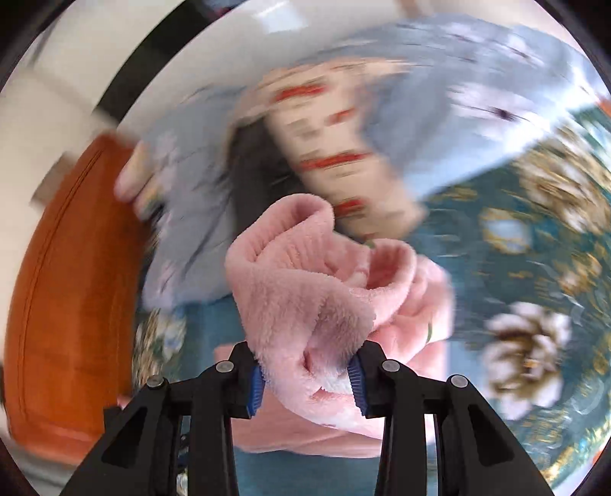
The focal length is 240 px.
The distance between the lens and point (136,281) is 0.817 m.
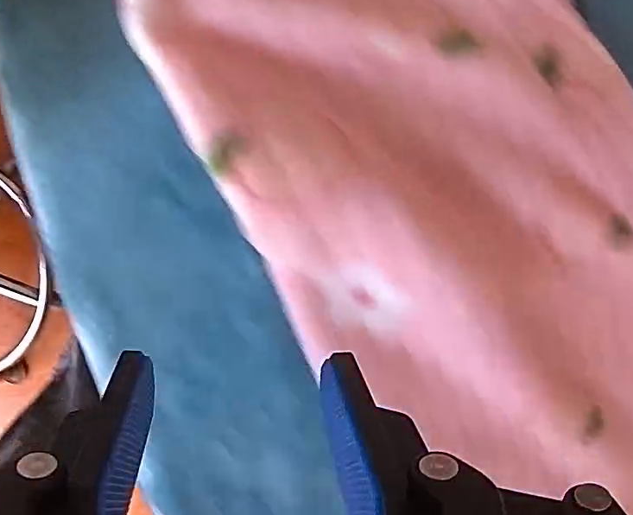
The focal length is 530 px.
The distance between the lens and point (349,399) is 0.104 m.
